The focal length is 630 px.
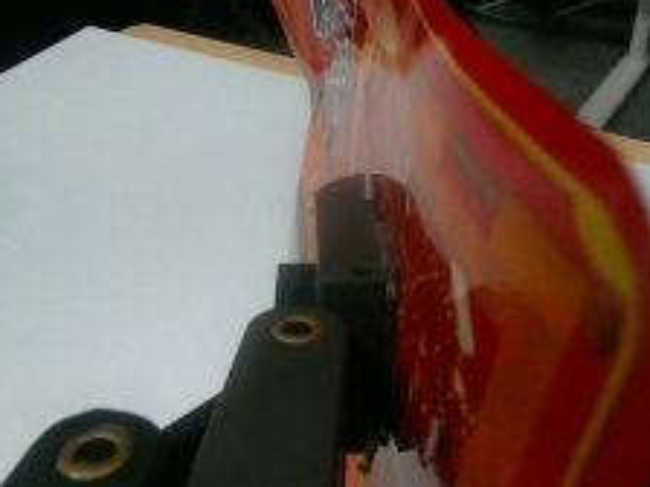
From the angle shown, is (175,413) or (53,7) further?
(53,7)

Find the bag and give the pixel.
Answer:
(448, 233)

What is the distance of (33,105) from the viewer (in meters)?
0.615

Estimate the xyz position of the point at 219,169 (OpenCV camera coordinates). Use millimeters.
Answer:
(-84, -59, 494)

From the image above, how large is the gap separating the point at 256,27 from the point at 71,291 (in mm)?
1455

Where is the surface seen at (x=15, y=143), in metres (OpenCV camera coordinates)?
(-0.284, -0.092, 0.565)

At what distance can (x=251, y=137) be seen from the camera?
1.714 feet

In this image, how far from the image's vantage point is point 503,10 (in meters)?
2.015

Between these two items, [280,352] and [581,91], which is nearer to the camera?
[280,352]

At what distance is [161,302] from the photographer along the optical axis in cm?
39.8

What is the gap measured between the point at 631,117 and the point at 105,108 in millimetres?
1337

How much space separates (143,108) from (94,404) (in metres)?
0.320

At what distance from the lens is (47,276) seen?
1.411 feet

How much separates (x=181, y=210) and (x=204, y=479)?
422 millimetres

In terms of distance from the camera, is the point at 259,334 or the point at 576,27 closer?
the point at 259,334

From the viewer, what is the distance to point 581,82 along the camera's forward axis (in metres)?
1.656

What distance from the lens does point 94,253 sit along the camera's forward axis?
44.0 centimetres

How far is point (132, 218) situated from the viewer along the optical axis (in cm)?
46.3
